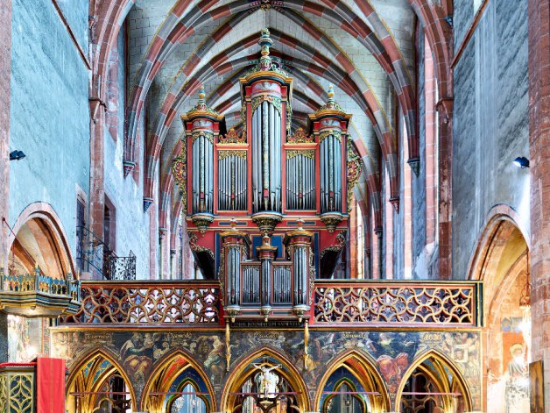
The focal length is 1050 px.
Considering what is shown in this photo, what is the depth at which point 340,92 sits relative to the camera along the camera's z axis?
4027 centimetres

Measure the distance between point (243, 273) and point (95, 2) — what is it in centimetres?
866

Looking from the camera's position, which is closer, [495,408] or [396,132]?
[495,408]

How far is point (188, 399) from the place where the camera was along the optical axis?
44626 mm

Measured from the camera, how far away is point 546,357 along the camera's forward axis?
624 inches

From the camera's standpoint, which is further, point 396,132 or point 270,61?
point 396,132

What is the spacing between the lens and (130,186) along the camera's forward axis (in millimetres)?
33174

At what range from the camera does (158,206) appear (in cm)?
4243

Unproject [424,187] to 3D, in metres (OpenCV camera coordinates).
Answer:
(4.07, -0.53, 28.60)

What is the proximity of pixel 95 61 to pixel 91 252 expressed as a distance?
455 cm

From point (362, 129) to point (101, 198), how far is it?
18248 millimetres

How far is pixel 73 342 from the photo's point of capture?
794 inches

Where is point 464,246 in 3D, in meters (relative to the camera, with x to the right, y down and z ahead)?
(4.17, 0.89, 23.08)

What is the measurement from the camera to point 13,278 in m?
15.7

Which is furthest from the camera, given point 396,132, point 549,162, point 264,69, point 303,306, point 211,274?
point 396,132

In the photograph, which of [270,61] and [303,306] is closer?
[303,306]

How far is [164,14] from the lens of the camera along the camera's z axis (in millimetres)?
31706

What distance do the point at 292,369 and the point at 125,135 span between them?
536 inches

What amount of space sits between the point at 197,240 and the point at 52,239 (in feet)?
11.4

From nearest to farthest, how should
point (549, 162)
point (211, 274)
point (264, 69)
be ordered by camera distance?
point (549, 162)
point (264, 69)
point (211, 274)

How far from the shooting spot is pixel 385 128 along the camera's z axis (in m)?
36.5

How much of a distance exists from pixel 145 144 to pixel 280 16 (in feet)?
21.7

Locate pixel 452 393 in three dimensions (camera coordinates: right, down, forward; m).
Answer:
(3.49, 3.67, 20.66)
